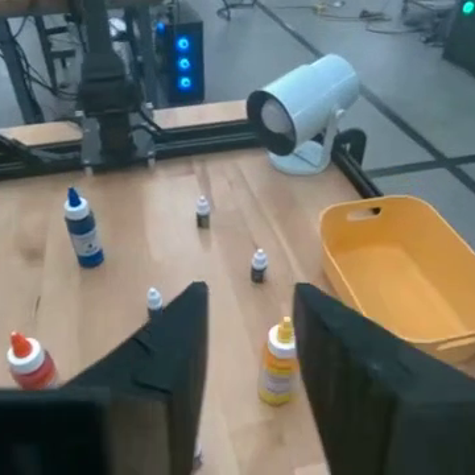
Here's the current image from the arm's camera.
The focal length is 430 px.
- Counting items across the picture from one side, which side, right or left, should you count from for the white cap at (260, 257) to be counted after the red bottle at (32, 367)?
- left
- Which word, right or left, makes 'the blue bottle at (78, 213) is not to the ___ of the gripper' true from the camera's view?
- right
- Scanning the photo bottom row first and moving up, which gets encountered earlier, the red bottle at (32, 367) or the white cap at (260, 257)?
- the red bottle
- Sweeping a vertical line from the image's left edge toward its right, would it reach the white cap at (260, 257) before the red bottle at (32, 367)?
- no
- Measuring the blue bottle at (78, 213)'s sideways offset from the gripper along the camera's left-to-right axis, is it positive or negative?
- negative
